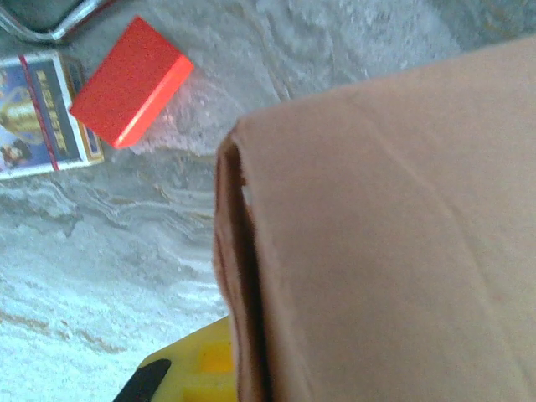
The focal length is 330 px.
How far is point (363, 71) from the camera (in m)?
0.196
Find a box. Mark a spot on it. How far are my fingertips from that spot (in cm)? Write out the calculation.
Where the fingertips would meet: pixel (276, 325), depth ≈ 9.3 cm
Box: pixel (43, 140), depth ≈ 17.7 cm
Ahead = object depth - fingertip depth = 17.7 - 9.3 = 8.4 cm
Right of the fingertips ≈ -12.5 cm
Down from the fingertips ≈ -6.8 cm
Straight-line distance = √(ahead² + right² + down²) = √(8.4² + (-12.5)² + (-6.8)²) = 16.5 cm
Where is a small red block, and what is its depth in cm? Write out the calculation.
Pixel: (144, 70)
Opposite edges: (95, 132), (166, 40)
Size in pixels = √((166 - 95)² + (132 - 40)²) = 116 px
Actual size ≈ 5.9 cm
Distance from the camera = focal length × actual size / size in pixels = 330 × 5.9 / 116 = 16.8 cm
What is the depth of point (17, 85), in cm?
17.0
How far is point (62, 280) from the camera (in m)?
0.215
